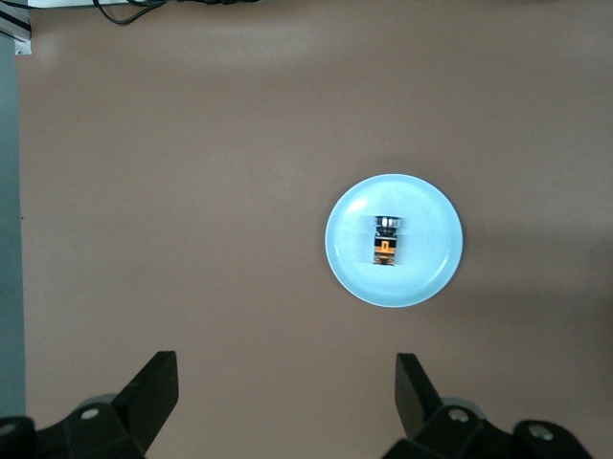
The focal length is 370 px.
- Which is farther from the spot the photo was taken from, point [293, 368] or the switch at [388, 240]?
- point [293, 368]
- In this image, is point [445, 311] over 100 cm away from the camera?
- nope
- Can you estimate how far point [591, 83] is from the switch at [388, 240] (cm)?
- 32.1 cm
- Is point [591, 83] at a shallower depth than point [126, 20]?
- yep
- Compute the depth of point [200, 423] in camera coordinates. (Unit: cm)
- 61.6 cm
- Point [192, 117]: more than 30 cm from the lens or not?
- yep
